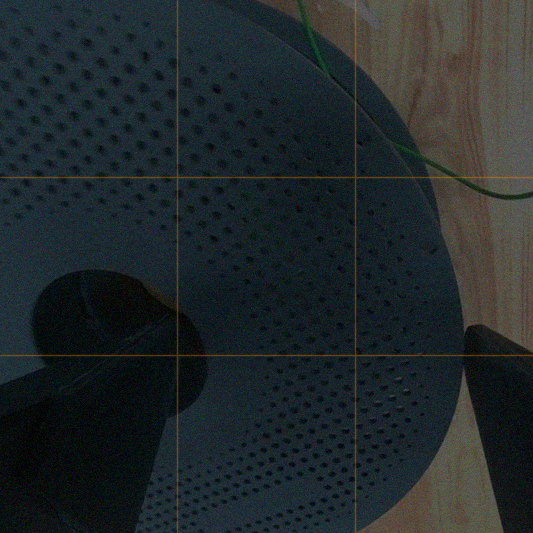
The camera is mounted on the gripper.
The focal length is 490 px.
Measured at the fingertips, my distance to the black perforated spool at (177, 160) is 6 cm.
